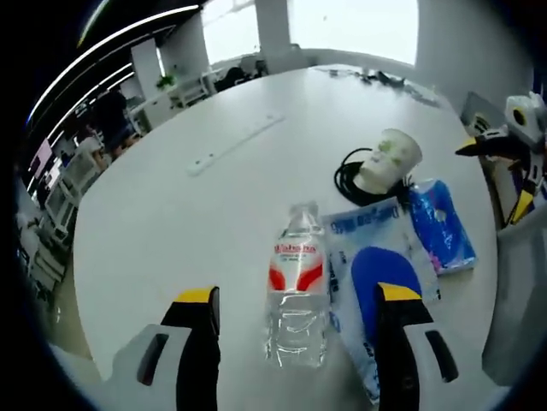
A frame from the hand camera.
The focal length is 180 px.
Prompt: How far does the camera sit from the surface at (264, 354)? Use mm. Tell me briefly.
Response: The surface at (264, 354) appears at a camera distance of 137mm.

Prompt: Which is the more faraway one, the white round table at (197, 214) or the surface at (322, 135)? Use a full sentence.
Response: Of the white round table at (197, 214) and the surface at (322, 135), the one with the larger depth is the surface at (322, 135).

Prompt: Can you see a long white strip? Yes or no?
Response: yes

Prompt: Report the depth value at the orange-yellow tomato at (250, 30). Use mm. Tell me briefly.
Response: I can't spot any orange-yellow tomato.

